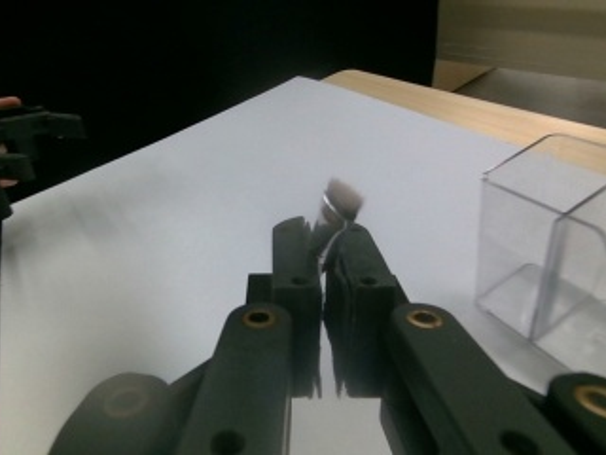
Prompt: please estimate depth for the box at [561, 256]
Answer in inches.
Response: 7.9 inches

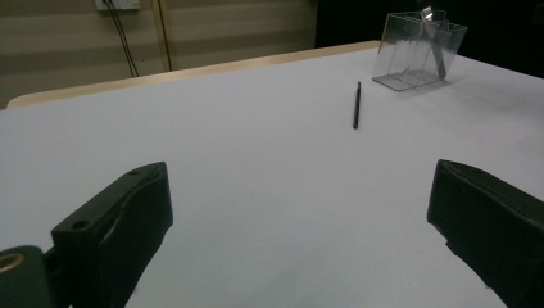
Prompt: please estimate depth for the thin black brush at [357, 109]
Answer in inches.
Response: 14.3 inches

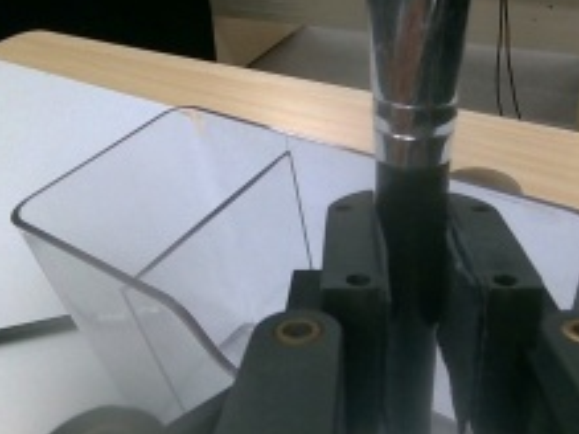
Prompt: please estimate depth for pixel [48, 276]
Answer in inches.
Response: 6.2 inches

